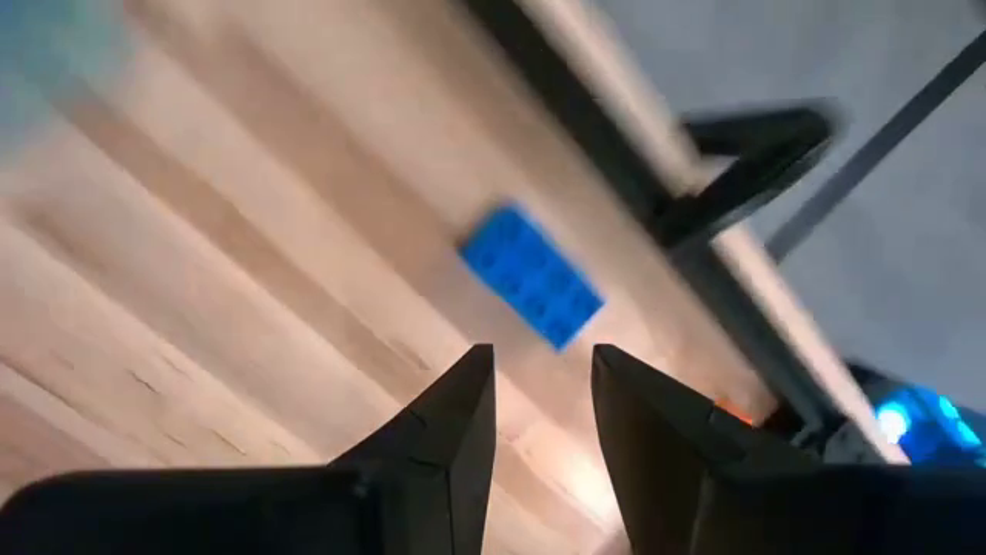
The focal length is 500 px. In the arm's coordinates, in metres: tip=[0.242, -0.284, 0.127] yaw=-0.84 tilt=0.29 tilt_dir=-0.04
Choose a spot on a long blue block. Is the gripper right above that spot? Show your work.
Long blue block: at (529, 276)
Where the gripper would land: (469, 276)
Offset right in the picture: about 0.024 m
Offset up in the picture: about 0.003 m
Picture right, in the arm's axes = (cos(yaw), sin(yaw)) = (cos(-0.84), sin(-0.84)) = (0.667, -0.745)
Picture up, in the arm's axes = (-sin(yaw), cos(yaw)) = (0.745, 0.667)
Move = offset right * picture right + offset up * picture up = 0.024 * (0.667, -0.745) + 0.003 * (0.745, 0.667) = (0.018, -0.016) m
Goal = tip + move = (0.242, -0.284) + (0.018, -0.016) = (0.260, -0.300) m
Length of the move = sqrt(0.018^2 + (-0.016)^2) = 0.024 m
Lined up (within 0.02 m)? 0.024 >= 0.02, so no
